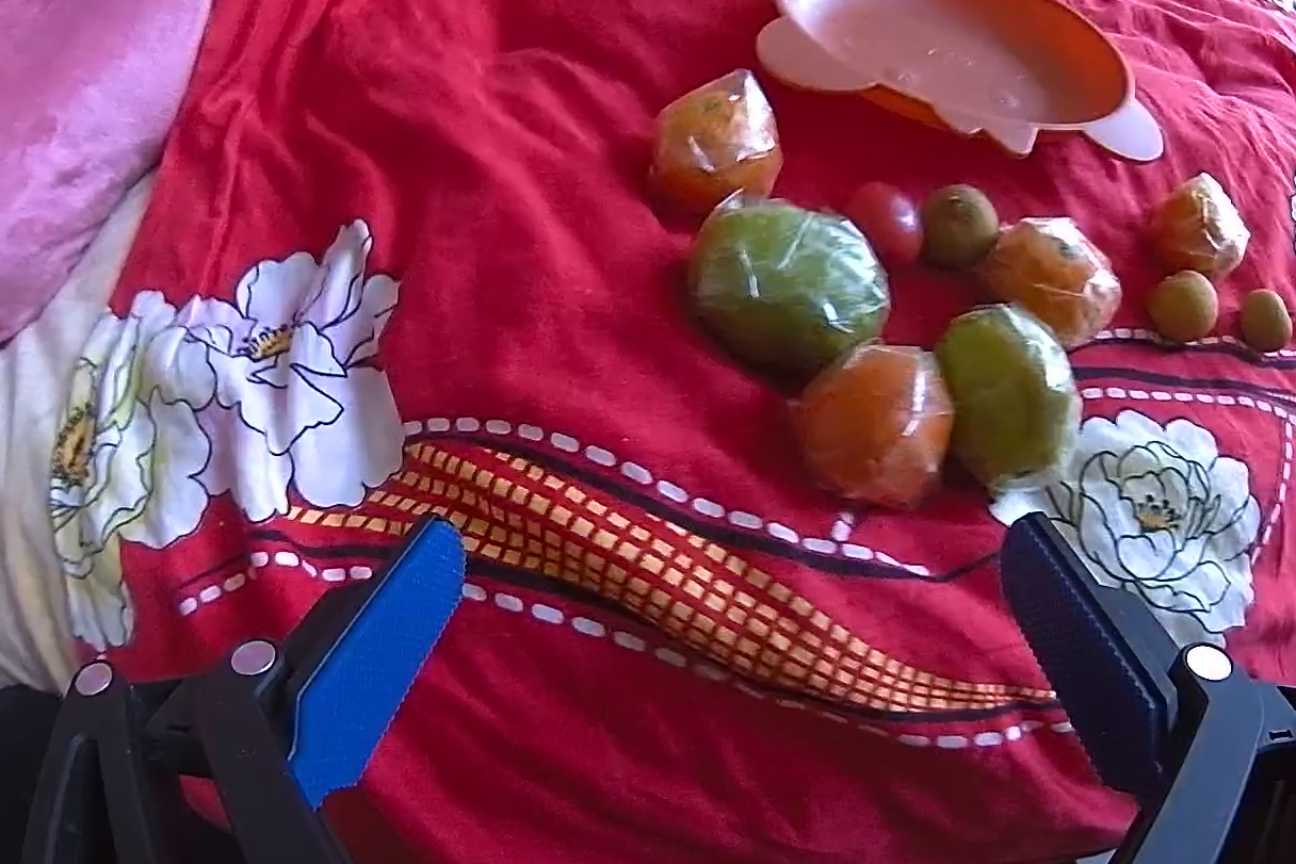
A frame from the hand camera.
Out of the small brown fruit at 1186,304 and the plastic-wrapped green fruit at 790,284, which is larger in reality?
the plastic-wrapped green fruit
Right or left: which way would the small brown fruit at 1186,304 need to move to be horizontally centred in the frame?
left
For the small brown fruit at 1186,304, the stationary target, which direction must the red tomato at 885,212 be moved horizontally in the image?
right
